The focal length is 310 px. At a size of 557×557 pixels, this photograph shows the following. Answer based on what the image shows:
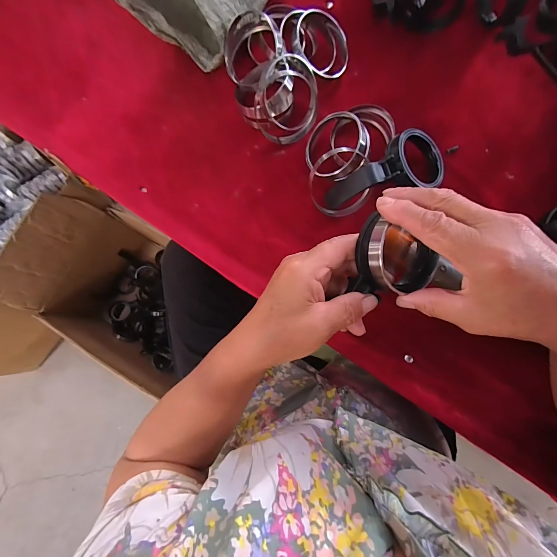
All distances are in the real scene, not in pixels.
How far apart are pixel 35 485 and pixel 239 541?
4.690ft

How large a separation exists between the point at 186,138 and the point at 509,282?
38.2 centimetres

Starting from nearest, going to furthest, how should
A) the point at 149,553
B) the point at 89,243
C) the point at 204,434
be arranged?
1. the point at 149,553
2. the point at 204,434
3. the point at 89,243

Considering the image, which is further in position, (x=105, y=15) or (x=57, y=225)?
(x=57, y=225)

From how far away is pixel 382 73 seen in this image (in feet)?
1.256

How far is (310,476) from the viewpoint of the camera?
23.6 centimetres

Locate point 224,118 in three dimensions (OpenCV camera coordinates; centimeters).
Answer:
(-6.5, -19.8, 39.4)

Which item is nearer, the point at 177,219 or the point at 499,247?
the point at 499,247

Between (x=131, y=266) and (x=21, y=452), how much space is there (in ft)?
2.610

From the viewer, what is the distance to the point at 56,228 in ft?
2.724

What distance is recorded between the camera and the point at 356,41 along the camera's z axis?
393mm

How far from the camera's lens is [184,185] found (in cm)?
39.1

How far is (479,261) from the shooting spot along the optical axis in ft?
0.590

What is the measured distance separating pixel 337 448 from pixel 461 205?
0.226 meters

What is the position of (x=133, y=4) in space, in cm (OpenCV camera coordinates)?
(-17.3, -33.2, 39.7)

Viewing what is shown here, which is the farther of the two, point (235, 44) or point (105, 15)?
point (105, 15)

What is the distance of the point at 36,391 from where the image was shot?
1143 millimetres

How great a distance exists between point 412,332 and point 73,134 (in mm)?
481

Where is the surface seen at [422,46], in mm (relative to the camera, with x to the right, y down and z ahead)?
(184, -293, 386)

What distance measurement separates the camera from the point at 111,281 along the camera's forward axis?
3.616 feet

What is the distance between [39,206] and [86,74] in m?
0.478

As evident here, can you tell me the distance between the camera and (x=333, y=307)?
228mm

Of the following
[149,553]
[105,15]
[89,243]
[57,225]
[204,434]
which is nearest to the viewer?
[149,553]
